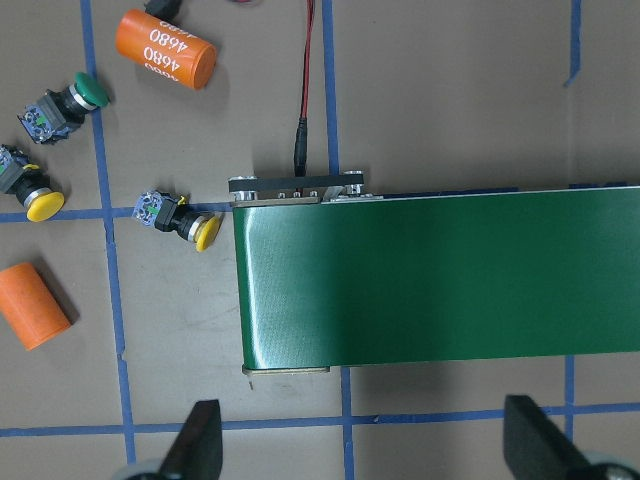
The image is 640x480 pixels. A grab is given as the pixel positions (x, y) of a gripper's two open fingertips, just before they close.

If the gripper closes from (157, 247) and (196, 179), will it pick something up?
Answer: Yes

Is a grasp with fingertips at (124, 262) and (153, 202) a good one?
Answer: No

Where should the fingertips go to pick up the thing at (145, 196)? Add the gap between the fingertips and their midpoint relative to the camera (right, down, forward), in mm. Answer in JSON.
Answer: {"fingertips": [[170, 241], [193, 188]], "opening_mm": 60, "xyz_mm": [-144, -27, 475]}

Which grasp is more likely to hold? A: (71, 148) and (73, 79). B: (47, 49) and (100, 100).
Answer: A

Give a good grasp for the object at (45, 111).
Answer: [[52, 84], [86, 134]]

